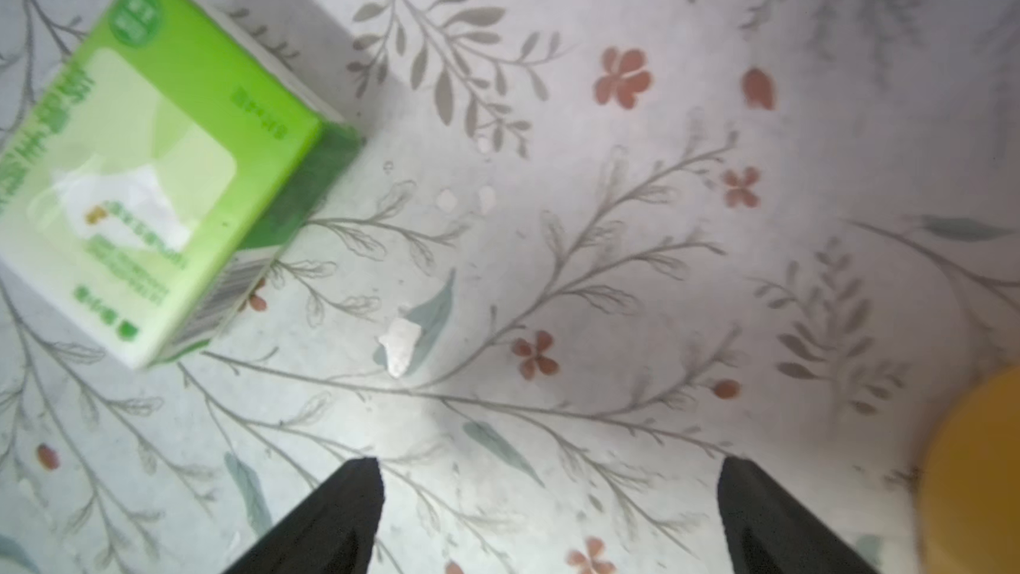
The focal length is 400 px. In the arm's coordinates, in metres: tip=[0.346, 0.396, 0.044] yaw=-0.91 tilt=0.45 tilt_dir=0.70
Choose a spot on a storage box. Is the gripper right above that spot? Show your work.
Storage box: pixel (169, 164)
Spot straight below the gripper: (552, 436)
Offset right in the image ≈ -0.087 m
Offset up in the image ≈ 0.070 m
Image right, in the arm's axes = (cos(yaw), sin(yaw)) = (cos(-0.91), sin(-0.91)) = (0.614, -0.790)
Image up, in the arm's axes = (-sin(yaw), cos(yaw)) = (0.790, 0.614)
Move = offset right × image right + offset up × image up = -0.087 × (0.614, -0.790) + 0.070 × (0.790, 0.614) = (0.002, 0.112) m
Goal = tip + move = (0.346, 0.396) + (0.002, 0.112) = (0.348, 0.508) m
Length of the move = √(0.002² + 0.112²) = 0.112 m
Lined up (within 0.02 m)? 0.112 ≥ 0.02, so no
